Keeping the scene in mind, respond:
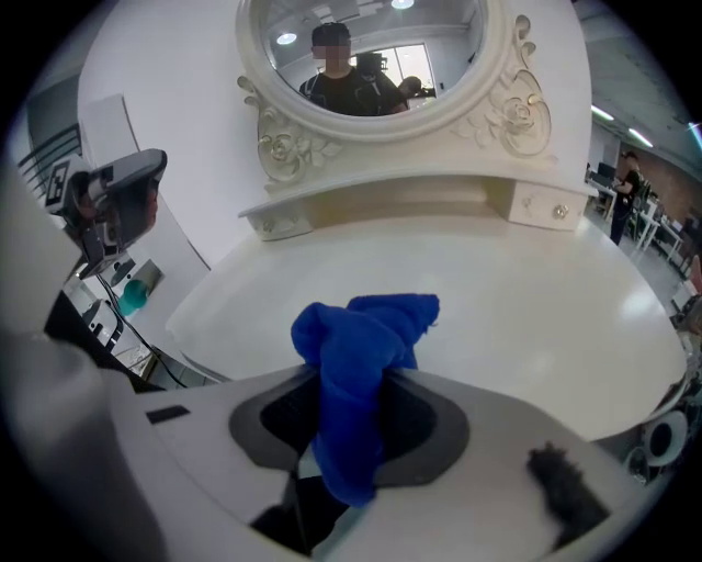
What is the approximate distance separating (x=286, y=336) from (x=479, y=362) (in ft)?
0.596

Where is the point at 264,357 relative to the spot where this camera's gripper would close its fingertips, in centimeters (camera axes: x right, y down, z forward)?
(-8.6, 2.5, 4.7)

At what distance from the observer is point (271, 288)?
0.237 meters

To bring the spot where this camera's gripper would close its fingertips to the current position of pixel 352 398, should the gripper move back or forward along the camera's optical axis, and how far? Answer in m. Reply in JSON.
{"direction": "back", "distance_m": 0.027}

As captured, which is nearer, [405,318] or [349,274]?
[405,318]

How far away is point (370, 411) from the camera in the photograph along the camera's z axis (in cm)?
8.1

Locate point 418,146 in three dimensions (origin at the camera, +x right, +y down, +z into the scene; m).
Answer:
(0.127, -0.268, 0.258)

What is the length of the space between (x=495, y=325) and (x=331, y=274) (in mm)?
193

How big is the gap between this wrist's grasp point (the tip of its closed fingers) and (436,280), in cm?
13.1

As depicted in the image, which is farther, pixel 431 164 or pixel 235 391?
pixel 431 164

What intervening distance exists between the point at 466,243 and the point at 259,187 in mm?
575

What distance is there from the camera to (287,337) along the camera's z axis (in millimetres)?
166

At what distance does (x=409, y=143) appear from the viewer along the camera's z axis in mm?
258

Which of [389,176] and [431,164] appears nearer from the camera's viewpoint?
[389,176]

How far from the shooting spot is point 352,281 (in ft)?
0.668

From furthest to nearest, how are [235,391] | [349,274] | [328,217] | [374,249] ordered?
[328,217], [374,249], [349,274], [235,391]

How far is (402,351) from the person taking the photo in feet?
0.315

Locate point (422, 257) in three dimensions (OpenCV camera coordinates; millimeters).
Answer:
(90, -34, 203)

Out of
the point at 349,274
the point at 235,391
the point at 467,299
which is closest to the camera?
the point at 235,391

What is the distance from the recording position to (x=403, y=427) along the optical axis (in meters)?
0.069

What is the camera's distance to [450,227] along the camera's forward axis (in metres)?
0.238

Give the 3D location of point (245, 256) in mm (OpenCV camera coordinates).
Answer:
(-268, -67, 365)

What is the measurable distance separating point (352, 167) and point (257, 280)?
0.308 m

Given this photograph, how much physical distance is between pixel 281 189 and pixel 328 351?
1.518ft

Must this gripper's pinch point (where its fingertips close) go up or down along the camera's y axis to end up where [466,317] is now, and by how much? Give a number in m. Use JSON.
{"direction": "up", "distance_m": 0.022}

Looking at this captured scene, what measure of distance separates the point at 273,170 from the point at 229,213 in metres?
0.346

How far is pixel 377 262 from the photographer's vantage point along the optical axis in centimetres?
21.7
